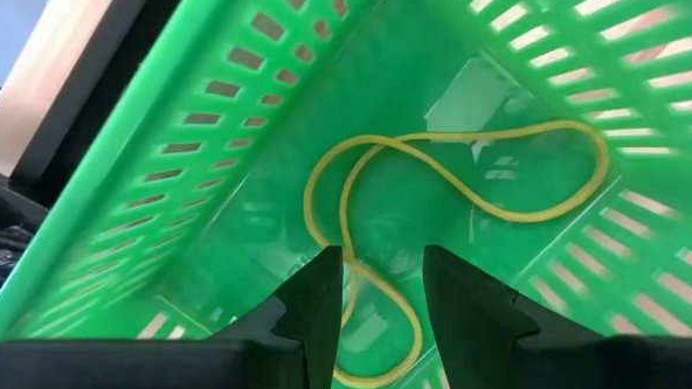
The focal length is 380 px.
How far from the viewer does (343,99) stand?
10.6cm

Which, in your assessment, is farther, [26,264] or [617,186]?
[617,186]

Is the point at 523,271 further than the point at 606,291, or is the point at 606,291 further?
the point at 523,271

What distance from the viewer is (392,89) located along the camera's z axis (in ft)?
0.344

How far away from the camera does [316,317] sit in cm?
6.4

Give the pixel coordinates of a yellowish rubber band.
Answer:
[468, 176]

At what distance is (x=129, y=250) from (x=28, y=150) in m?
0.040

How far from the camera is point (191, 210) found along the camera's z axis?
103mm

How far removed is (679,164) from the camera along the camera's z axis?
89 mm

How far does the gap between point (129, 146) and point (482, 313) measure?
0.066m

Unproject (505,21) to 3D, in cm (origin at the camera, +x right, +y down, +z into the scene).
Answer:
(3.9, -4.2, 9.1)

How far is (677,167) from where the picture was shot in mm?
90

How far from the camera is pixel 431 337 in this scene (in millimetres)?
124

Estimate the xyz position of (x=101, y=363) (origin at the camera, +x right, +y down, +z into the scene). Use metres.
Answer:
(-0.023, 0.016, 0.035)

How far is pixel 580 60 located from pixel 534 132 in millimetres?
24

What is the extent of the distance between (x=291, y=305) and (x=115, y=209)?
3.6 centimetres

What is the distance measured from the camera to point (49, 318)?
0.258 feet

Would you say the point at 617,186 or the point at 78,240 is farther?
the point at 617,186
